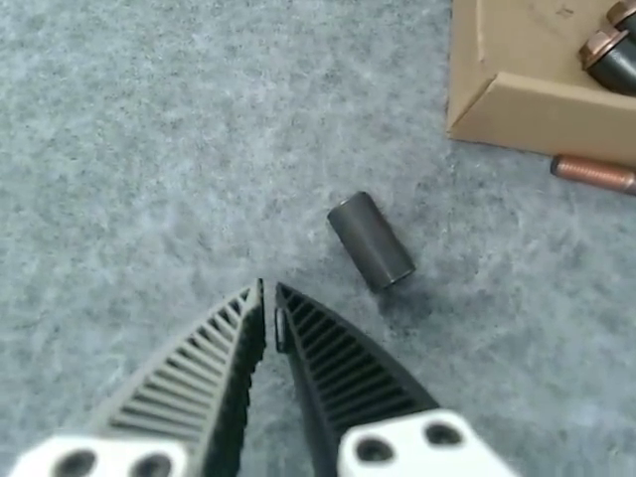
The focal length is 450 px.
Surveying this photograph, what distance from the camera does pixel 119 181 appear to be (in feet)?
0.557

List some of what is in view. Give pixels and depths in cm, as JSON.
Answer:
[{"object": "loose sleeve", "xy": [371, 240], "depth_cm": 15.9}]

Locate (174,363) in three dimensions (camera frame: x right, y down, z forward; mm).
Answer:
(-29, 27, 98)

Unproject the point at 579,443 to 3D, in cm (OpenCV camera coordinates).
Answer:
(9.7, 7.4, 16.2)

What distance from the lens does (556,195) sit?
0.615 feet

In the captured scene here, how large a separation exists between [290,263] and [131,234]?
5.9 cm

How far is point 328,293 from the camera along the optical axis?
165mm

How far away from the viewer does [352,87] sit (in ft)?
0.630

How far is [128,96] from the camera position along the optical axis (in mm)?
180

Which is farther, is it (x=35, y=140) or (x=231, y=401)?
(x=35, y=140)

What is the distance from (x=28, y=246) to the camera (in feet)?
0.524

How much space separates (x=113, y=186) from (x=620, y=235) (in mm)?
202

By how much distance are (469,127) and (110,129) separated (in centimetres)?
14.2

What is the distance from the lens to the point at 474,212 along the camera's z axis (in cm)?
18.1

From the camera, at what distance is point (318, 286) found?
6.53 inches

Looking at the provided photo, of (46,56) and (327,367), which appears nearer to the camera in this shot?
(327,367)
